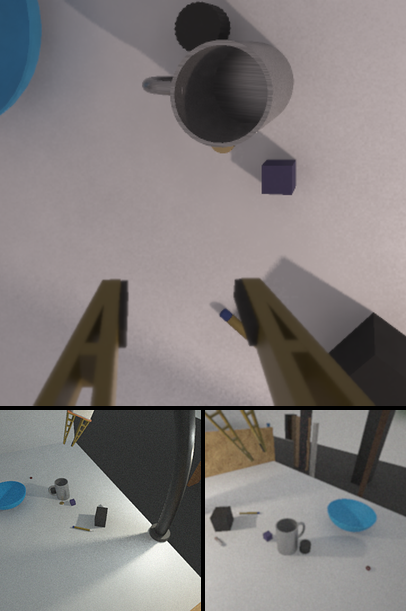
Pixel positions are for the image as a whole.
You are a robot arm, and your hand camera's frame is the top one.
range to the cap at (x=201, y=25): 0.355 meters.
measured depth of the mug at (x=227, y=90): 0.390 meters.
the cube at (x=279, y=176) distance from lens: 0.379 meters.
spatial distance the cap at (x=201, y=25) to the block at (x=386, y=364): 0.287 meters.
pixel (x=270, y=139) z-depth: 0.396 meters.
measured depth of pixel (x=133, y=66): 0.412 meters.
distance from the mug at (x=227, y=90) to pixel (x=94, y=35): 0.136 meters.
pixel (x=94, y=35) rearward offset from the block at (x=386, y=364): 0.059 meters.
